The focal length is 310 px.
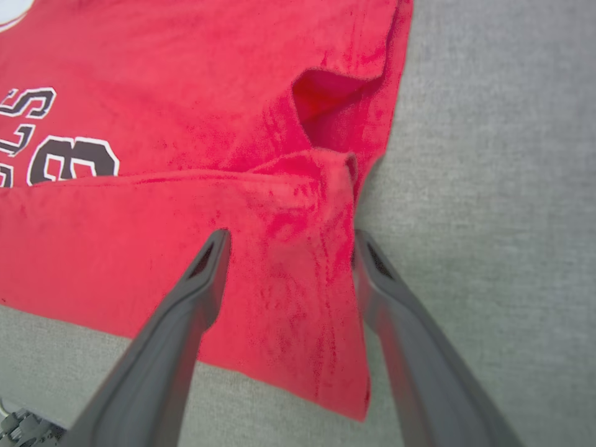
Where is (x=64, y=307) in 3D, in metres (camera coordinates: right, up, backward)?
(-0.139, -0.050, -0.172)

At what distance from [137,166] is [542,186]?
191 millimetres

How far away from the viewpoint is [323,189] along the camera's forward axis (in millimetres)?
125

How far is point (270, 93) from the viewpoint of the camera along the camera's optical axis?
148mm

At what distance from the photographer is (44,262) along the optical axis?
6.87 inches

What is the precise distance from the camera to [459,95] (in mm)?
132

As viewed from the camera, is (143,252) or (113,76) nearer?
(143,252)

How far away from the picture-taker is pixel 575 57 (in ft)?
0.41

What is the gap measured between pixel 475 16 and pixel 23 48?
32.5 centimetres

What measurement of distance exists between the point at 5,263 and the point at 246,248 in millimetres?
174

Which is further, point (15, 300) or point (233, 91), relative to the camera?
point (15, 300)

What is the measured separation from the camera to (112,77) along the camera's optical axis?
18.6 centimetres

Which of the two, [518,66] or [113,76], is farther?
[113,76]

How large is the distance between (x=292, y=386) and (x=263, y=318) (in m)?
0.03

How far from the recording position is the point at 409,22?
14.4 centimetres

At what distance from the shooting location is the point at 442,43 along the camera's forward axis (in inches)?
5.45

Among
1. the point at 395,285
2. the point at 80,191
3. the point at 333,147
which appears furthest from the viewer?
the point at 80,191

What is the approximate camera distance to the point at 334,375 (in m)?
0.13

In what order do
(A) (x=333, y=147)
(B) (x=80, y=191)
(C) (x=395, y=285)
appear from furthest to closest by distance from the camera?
(B) (x=80, y=191)
(A) (x=333, y=147)
(C) (x=395, y=285)

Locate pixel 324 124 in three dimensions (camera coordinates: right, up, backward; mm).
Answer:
(13, 47, -146)

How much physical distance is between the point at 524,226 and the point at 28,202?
0.26m

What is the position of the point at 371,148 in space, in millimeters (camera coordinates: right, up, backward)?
(33, 34, -137)

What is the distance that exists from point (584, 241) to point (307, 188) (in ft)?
0.35
